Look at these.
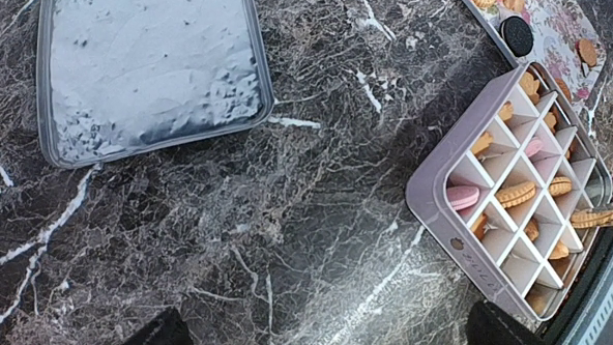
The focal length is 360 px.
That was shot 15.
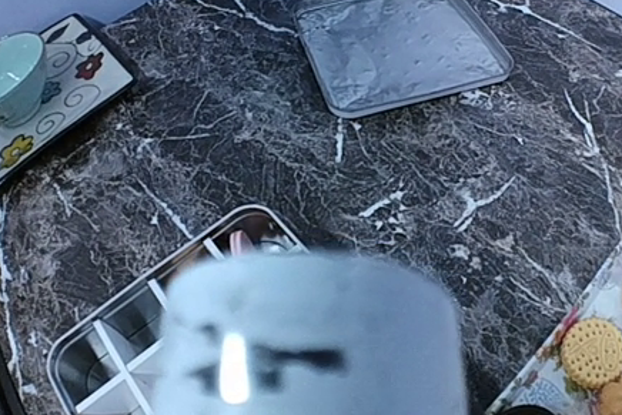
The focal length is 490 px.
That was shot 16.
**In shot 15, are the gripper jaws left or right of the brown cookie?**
left

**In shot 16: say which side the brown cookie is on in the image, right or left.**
right

